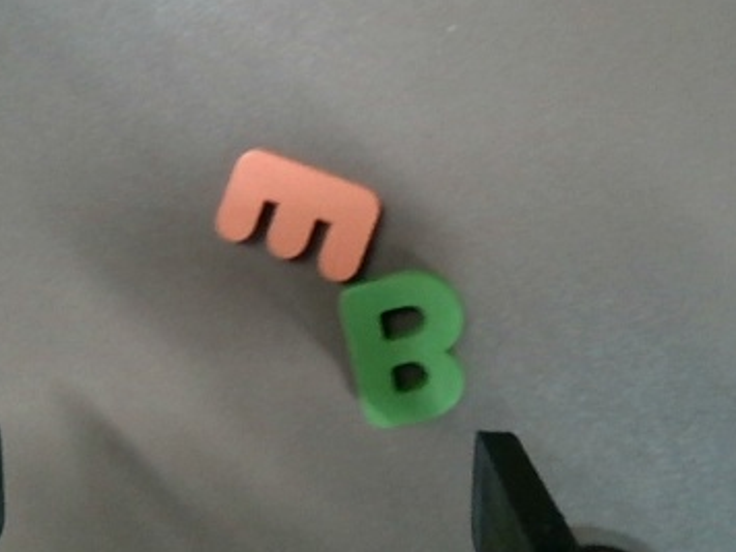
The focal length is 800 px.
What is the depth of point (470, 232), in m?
0.175
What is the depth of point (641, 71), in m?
0.172
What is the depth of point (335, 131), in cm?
17.5
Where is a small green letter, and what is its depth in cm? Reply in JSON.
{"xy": [395, 400], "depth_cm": 17.1}
